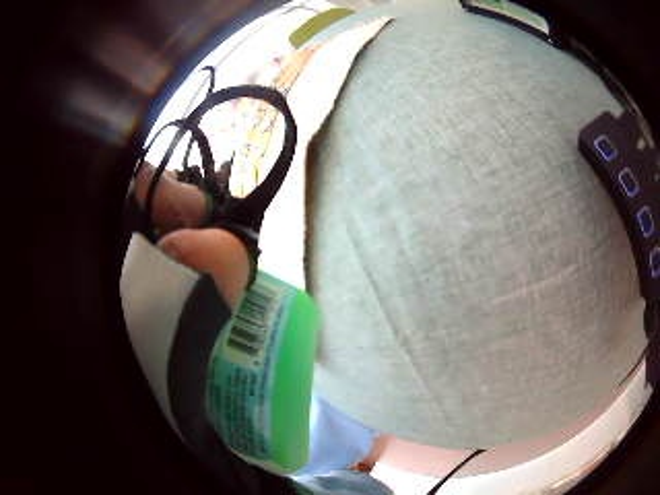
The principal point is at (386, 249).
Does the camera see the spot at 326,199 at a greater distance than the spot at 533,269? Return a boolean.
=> True
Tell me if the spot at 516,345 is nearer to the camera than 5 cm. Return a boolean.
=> False
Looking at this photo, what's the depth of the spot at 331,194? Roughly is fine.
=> Close to 12 cm.
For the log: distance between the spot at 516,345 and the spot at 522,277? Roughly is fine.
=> roughly 4 cm
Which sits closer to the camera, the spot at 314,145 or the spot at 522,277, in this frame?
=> The spot at 522,277 is closer to the camera.
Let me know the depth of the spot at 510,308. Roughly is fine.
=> Looks like 7 cm.
